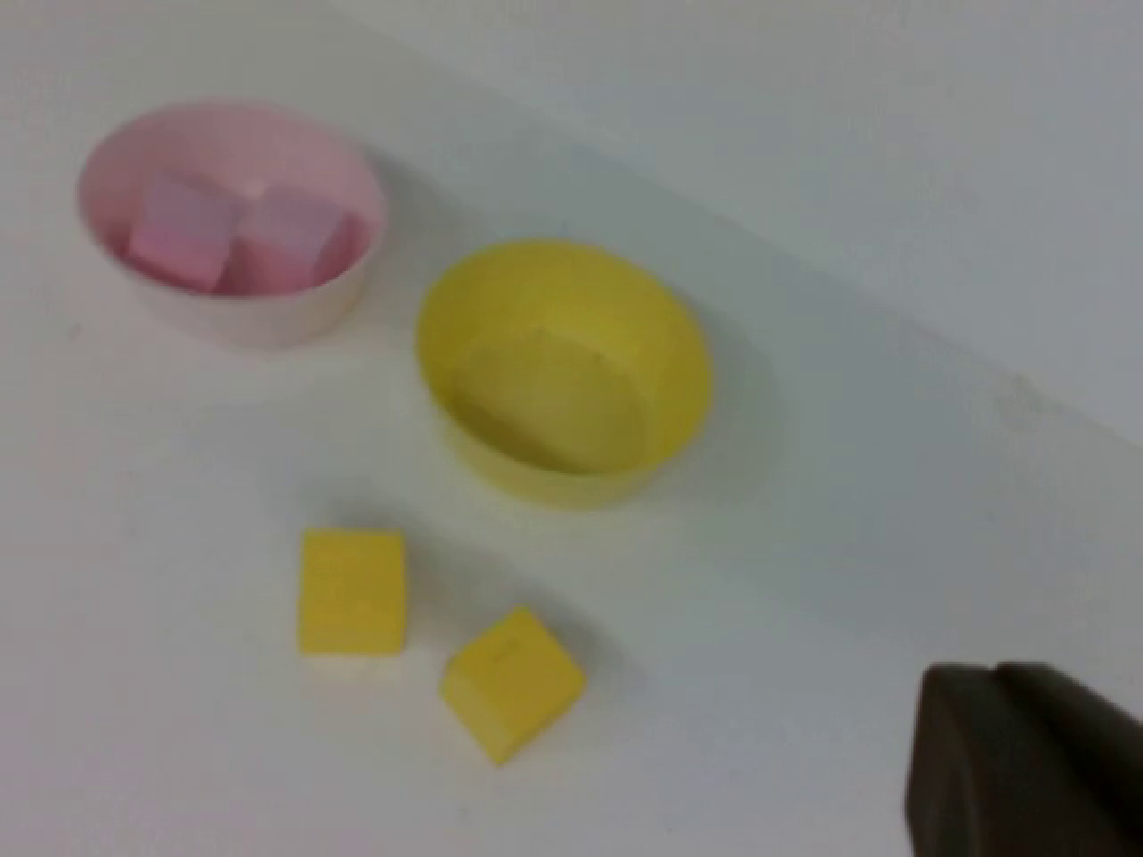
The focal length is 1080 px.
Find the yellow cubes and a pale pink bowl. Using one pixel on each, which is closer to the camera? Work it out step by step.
Yellow cubes: pixel (352, 591), depth ≈ 39.2 cm
Pale pink bowl: pixel (229, 222), depth ≈ 49.8 cm
Compare the depths: 39.2 < 49.8
Closer to the camera: yellow cubes
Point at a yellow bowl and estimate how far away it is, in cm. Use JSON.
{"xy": [563, 370], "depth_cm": 51.3}
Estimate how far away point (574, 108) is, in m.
0.583
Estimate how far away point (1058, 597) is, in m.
0.490
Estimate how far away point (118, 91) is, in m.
0.576
